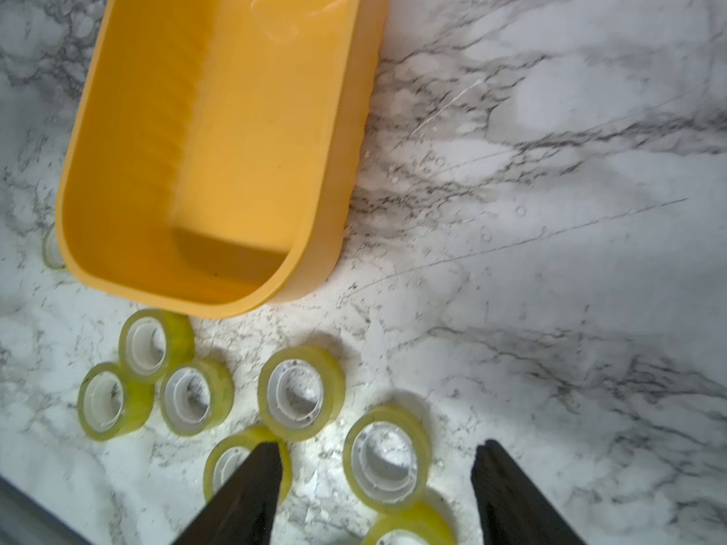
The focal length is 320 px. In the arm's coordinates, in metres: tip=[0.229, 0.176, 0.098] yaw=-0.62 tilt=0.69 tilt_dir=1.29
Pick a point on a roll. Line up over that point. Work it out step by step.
Roll: pixel (300, 385)
Where the gripper would land: (422, 408)
Offset right in the picture ≈ -0.076 m
Offset up in the picture ≈ 0.008 m
Picture right, in the arm's axes = (cos(yaw), sin(yaw)) = (cos(-0.62), sin(-0.62)) = (0.814, -0.581)
Picture up, in the arm's axes = (-sin(yaw), cos(yaw)) = (0.581, 0.814)
Move = offset right × picture right + offset up × picture up = -0.076 × (0.814, -0.581) + 0.008 × (0.581, 0.814) = (-0.057, 0.051) m
New position = tip + move = (0.229, 0.176) + (-0.057, 0.051) = (0.172, 0.227) m
Length of the move = √((-0.057)² + 0.051²) = 0.076 m
Lined up already (within 0.02 m)? 0.076 ≥ 0.02, so no
